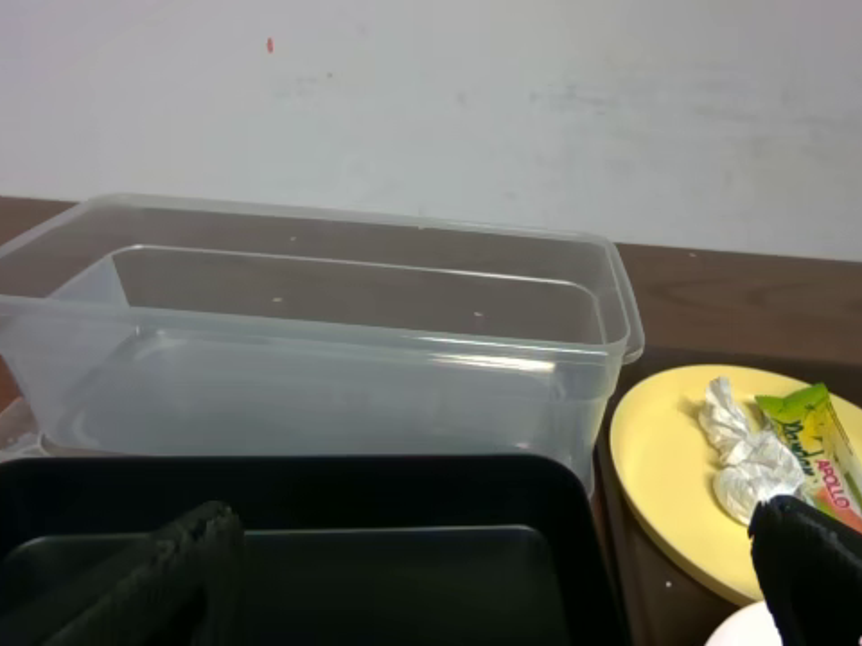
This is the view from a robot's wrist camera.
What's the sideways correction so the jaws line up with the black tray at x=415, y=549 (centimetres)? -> left 3.7
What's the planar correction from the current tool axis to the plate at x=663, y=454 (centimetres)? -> right 9.9, down 14.6
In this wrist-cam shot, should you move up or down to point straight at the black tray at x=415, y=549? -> down
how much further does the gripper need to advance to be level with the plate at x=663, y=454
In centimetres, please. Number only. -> 20.1
